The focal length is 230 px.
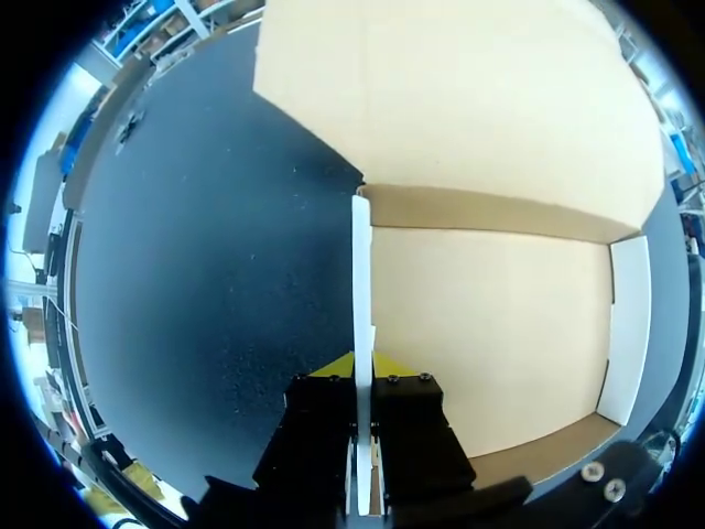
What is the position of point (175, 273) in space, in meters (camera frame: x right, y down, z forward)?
(-0.140, 0.001, 0.132)

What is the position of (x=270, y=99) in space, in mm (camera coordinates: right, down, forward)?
(-77, -143, 141)

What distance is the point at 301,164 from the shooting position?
0.129 metres

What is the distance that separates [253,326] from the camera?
0.393 ft

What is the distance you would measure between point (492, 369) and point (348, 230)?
0.111 metres

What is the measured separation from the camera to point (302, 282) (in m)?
0.120

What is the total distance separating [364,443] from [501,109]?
23.3 centimetres

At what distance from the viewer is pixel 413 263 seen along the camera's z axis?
4.66 inches

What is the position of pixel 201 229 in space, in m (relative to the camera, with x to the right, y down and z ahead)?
(-0.114, -0.030, 0.133)

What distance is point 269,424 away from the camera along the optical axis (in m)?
0.113

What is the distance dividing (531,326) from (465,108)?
0.508ft

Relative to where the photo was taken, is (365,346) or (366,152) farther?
(366,152)

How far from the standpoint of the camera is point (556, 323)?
0.105 m

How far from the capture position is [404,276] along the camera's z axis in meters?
0.118

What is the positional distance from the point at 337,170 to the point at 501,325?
5.07 inches

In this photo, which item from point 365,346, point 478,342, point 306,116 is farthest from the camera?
point 306,116

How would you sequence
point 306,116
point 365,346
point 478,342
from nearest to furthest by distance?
point 365,346
point 478,342
point 306,116

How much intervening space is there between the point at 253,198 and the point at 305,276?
0.207 ft

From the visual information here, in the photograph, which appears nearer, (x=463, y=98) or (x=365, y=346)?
(x=365, y=346)

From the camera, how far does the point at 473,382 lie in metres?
0.107

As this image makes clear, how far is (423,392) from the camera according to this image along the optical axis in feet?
0.235

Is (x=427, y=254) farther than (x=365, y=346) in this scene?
Yes

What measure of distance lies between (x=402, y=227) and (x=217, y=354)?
13.7 centimetres
